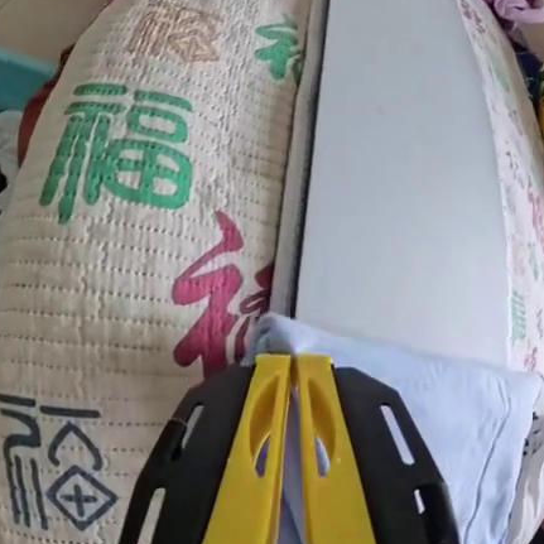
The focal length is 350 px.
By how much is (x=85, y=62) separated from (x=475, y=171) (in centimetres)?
49.4

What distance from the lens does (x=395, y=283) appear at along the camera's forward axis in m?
0.292

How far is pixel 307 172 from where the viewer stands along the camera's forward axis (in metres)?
0.260

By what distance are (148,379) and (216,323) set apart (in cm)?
5.2

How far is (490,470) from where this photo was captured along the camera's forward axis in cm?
31.5

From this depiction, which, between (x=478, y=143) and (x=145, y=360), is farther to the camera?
(x=478, y=143)

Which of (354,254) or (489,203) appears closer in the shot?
(354,254)

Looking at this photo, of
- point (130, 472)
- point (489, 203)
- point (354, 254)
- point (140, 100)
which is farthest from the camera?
point (489, 203)

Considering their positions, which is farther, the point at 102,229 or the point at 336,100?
the point at 336,100

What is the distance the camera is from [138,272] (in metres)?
0.184

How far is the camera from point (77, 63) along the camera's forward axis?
8.43 inches

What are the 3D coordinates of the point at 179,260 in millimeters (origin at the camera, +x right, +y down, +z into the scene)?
(-52, -7, 198)

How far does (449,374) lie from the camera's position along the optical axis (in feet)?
0.873

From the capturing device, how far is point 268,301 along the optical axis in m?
0.230

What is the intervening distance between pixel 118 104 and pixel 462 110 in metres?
0.519

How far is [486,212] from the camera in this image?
47.3cm

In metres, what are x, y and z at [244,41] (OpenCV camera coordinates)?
(-0.025, -0.198, 0.273)

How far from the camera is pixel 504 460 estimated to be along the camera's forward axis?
0.331 m

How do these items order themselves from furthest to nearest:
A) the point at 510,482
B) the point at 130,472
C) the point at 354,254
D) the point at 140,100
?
the point at 510,482 → the point at 354,254 → the point at 140,100 → the point at 130,472

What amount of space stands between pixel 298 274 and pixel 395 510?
0.591 feet

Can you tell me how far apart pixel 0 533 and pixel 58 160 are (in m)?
0.206

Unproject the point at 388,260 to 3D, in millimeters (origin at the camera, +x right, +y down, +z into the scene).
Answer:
(97, -12, 290)

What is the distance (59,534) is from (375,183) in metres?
0.333
